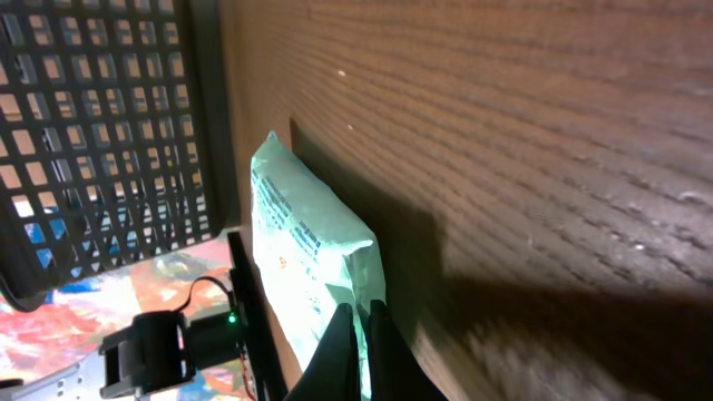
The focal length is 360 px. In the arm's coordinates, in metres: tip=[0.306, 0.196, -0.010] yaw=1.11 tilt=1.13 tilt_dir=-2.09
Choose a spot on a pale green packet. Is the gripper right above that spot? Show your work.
Pale green packet: pixel (315, 246)
Spot straight below the gripper: (408, 313)
Offset right in the image ≈ -0.025 m
Offset up in the image ≈ 0.013 m
Image right, in the arm's axes = (cos(yaw), sin(yaw)) = (cos(1.11), sin(1.11)) = (0.445, 0.896)
Image up, in the arm's axes = (-sin(yaw), cos(yaw)) = (-0.896, 0.445)
Move = offset right × image right + offset up × image up = -0.025 × (0.445, 0.896) + 0.013 × (-0.896, 0.445) = (-0.023, -0.017) m
Goal = tip + move = (0.306, 0.196) + (-0.023, -0.017) = (0.283, 0.179) m
Length of the move = √((-0.023)² + (-0.017)²) = 0.029 m
Lined up (within 0.02 m)? 0.029 ≥ 0.02, so no
